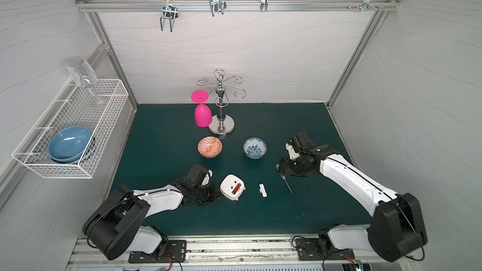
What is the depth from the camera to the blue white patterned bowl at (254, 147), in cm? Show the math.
Opposite edges: (254, 136), (254, 158)
Physical size ≈ 10.7 cm
Apparent size = 158 − 136 = 22 px
Focal length ≈ 210 px
Depth = focal length × physical size / apparent size = 210 × 10.7 / 22 = 102.1 cm
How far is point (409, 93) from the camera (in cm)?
74.6
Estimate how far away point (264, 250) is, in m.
0.762
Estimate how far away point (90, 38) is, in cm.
87.7
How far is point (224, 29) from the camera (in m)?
0.927
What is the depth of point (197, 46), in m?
0.974
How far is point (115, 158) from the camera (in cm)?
105.2
